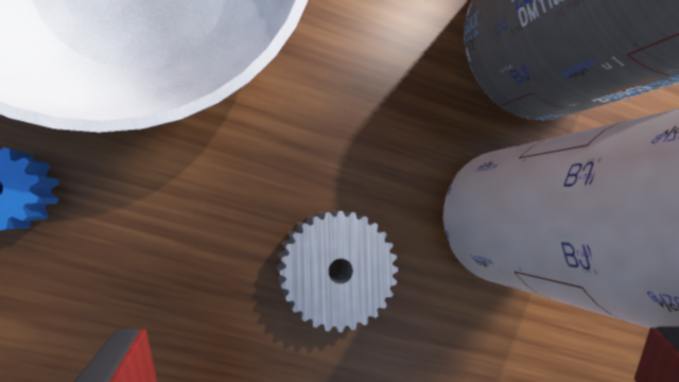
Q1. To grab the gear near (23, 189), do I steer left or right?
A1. Left

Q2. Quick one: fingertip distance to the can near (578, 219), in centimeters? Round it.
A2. 5 centimeters

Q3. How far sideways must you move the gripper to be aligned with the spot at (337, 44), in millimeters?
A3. Left: 12 millimeters

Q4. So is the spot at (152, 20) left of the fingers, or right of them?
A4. Left

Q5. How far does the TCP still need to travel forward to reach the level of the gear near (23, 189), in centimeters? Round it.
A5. 6 centimeters

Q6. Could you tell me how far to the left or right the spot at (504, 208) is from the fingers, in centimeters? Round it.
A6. Right: 4 centimeters

